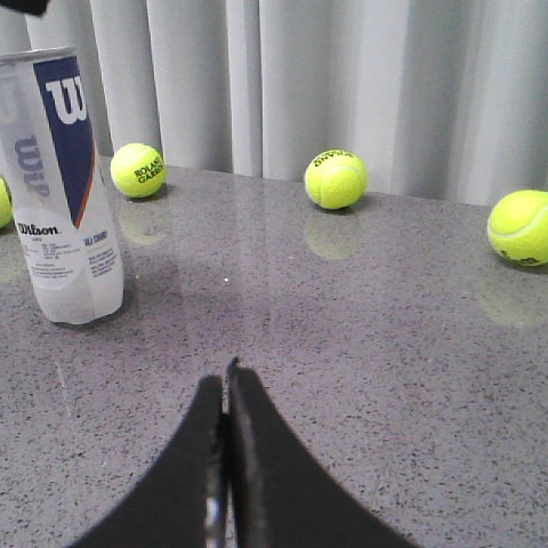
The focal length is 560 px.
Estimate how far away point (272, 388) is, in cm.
38.5
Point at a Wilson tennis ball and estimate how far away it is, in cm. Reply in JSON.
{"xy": [531, 227], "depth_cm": 47.9}
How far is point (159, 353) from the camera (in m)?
0.43
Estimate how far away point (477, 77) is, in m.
0.60
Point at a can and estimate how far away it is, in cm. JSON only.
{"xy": [29, 90], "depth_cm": 34.6}
